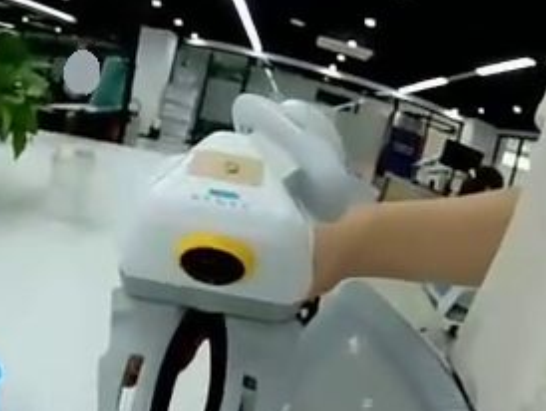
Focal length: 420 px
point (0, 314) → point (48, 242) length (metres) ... 0.23
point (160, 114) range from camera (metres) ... 5.46
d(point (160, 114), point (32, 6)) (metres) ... 2.26
